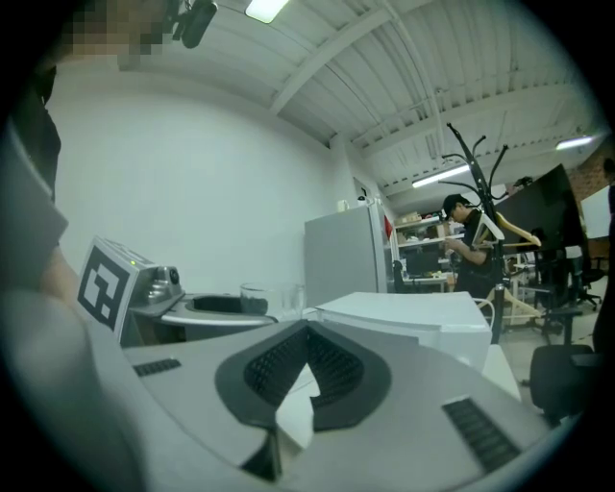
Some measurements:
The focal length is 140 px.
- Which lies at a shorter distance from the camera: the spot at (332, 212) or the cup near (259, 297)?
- the cup near (259, 297)
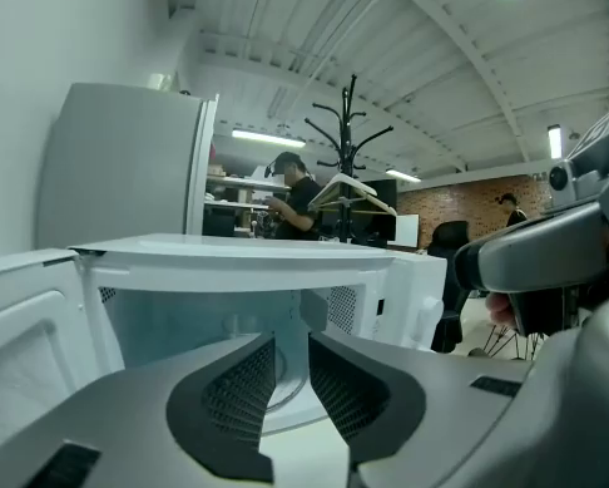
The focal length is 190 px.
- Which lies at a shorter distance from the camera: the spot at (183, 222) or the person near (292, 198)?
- the spot at (183, 222)
